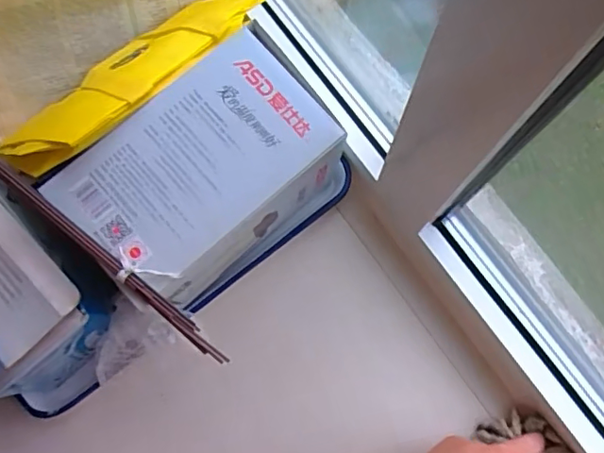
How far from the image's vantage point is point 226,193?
475 mm

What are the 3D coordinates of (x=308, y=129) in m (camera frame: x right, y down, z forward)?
(0.005, -0.084, 0.485)

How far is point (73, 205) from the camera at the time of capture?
46.6 cm

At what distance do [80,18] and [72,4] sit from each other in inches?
0.70

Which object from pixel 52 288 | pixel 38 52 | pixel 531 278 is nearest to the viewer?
pixel 52 288

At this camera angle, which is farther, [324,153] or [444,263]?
[444,263]

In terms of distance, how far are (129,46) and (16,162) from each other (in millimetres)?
166

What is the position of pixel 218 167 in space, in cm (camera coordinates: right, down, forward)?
(-7.2, -5.1, 48.0)

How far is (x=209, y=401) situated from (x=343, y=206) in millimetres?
264

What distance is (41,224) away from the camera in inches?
21.14

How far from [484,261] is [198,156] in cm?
32.1

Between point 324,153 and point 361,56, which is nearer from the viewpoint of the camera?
point 324,153

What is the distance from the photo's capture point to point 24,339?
18.45 inches

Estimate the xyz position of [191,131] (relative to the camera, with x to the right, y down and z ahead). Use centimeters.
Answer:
(-9.7, -8.3, 48.5)

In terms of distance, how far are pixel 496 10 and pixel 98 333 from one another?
1.495 feet

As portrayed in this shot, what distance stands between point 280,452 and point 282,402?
51mm

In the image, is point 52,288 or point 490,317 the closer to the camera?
point 52,288

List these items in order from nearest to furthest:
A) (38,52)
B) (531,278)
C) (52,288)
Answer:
1. (52,288)
2. (38,52)
3. (531,278)

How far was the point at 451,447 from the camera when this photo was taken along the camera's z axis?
517mm

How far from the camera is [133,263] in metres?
0.457

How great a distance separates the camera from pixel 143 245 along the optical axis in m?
0.466

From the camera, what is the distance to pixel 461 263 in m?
0.582

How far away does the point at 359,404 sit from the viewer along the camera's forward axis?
59.9 centimetres
